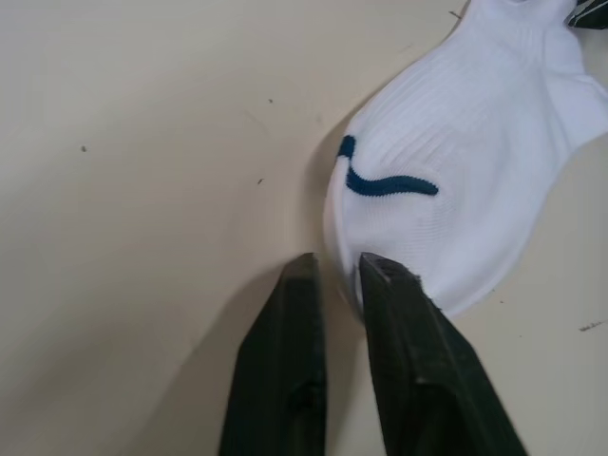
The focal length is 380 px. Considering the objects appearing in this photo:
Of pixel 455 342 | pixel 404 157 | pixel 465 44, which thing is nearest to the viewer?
pixel 455 342

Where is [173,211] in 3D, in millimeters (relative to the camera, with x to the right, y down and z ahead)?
(-35, -4, 101)

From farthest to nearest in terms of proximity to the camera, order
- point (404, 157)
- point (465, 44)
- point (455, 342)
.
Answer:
point (465, 44) > point (404, 157) > point (455, 342)

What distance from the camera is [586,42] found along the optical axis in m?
0.23

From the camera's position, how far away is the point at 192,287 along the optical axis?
0.314ft

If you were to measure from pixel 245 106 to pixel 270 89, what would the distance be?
13mm

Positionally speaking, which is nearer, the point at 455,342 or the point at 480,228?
the point at 455,342

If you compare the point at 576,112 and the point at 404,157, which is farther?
the point at 576,112

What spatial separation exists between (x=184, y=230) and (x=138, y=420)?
4.6 cm

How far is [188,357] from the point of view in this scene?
3.53 inches

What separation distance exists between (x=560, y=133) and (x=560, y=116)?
0.039 ft

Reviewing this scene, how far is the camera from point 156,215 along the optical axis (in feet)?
0.33

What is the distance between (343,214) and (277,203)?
0.068ft

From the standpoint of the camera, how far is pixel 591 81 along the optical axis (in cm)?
19.7

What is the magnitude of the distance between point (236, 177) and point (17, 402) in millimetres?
72

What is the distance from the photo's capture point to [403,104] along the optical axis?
13.2cm

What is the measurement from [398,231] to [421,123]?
0.04 meters

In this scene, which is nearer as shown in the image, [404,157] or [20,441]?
[20,441]

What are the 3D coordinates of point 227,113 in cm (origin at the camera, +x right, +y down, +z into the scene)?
(-2.5, -3.6, 11.9)

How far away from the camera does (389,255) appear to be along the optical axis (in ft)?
0.34

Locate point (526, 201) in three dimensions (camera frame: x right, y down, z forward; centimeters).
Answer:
(8.6, -1.0, 14.5)

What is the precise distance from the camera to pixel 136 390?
8.3 cm

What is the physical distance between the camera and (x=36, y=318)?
81 millimetres
